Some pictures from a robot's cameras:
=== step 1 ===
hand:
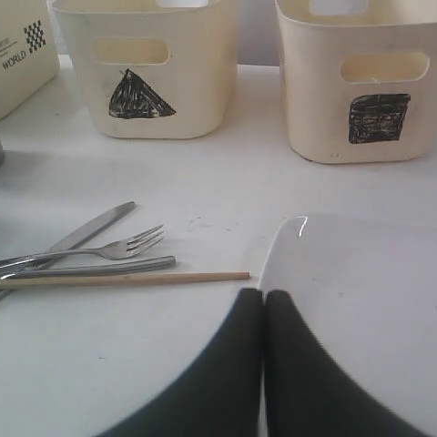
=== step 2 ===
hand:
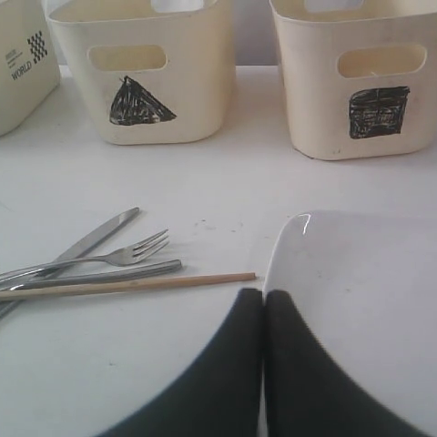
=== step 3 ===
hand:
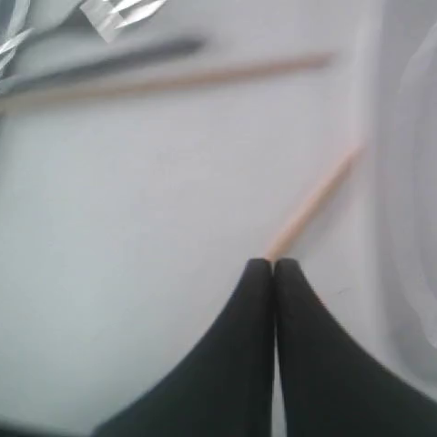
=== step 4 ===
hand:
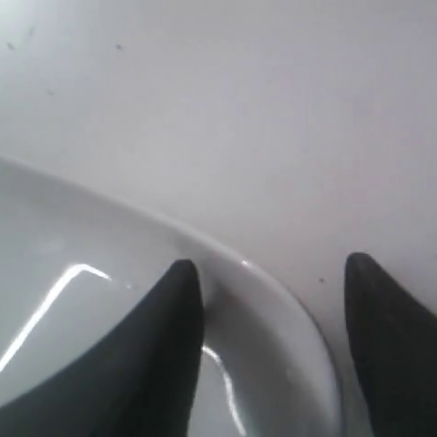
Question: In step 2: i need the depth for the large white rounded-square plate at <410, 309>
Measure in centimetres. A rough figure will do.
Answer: 32cm

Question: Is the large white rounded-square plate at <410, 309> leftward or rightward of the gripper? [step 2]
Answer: right

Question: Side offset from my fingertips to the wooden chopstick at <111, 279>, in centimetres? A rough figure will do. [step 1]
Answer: left by 12cm

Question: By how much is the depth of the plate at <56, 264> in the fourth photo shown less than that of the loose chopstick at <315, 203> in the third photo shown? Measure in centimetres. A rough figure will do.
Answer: 11cm

